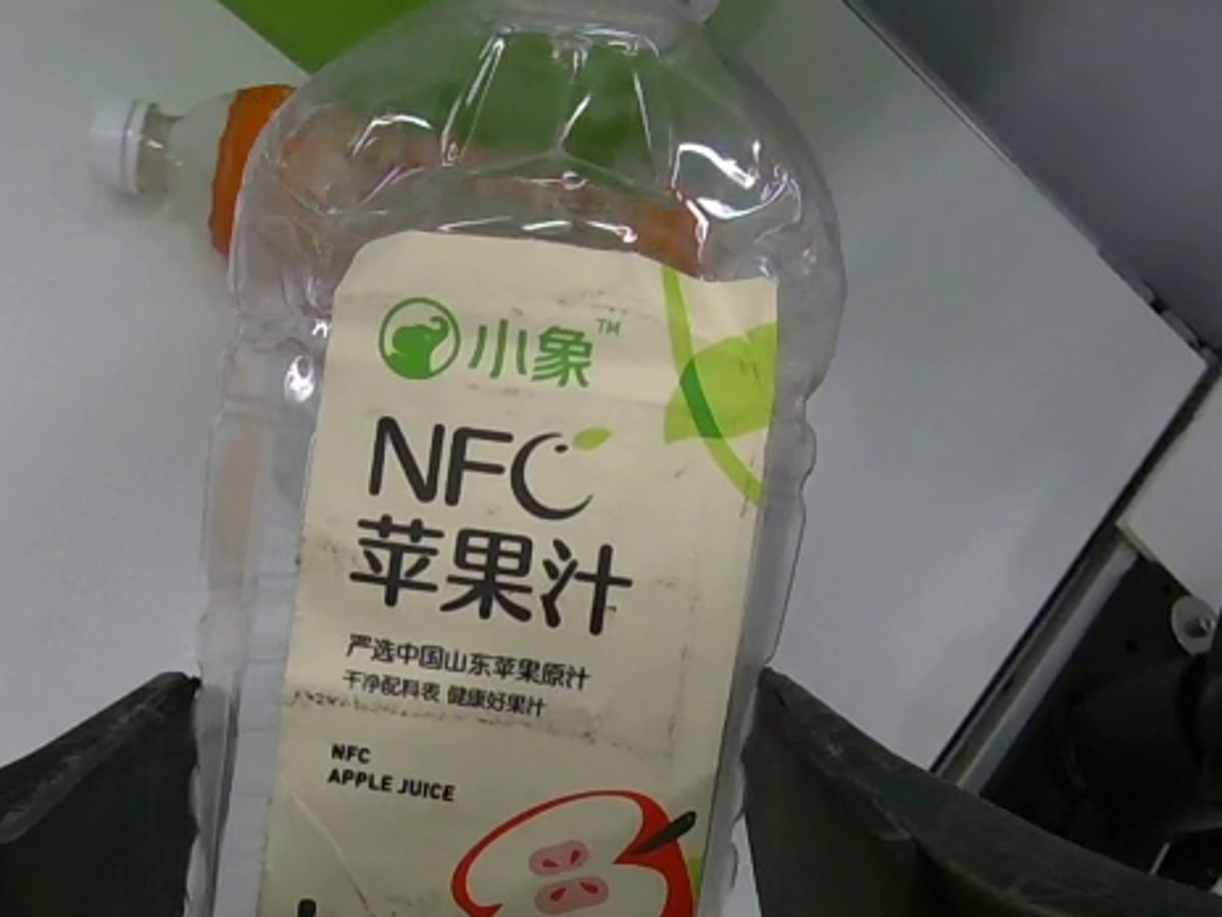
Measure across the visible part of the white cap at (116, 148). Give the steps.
Real size ≈ 2.8 cm
Edges: (110, 185), (125, 99)
Size in pixels = √((125 − 110)² + (185 − 99)²) = 87 px
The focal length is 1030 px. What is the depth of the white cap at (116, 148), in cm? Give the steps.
Distance = focal length × real size ÷ size in pixels = 1030 × 2.8 ÷ 87 = 33.1 cm
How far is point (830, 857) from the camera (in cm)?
10.4
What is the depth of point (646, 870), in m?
0.12
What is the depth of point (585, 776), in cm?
11.9
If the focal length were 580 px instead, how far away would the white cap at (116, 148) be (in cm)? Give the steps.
Distance = focal length × real size ÷ size in pixels = 580 × 2.8 ÷ 87 = 18.7 cm
